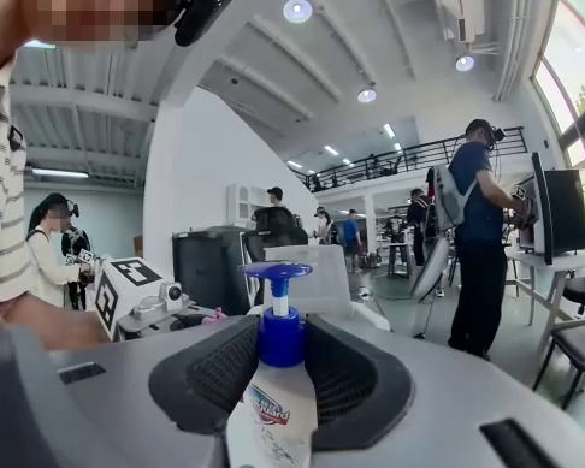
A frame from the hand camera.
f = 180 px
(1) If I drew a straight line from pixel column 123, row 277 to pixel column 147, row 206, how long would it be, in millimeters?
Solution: ~1591 millimeters
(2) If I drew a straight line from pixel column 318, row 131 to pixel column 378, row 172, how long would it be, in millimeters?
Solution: ~2607 millimeters
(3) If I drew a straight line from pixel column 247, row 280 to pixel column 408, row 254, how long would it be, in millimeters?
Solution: ~3379 millimeters
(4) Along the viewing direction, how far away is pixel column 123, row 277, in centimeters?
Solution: Close to 15.1 centimeters.
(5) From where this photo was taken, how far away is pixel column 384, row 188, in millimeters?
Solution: Somewhere near 5011 millimeters.
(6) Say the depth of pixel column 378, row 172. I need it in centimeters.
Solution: Approximately 533.1 centimeters.
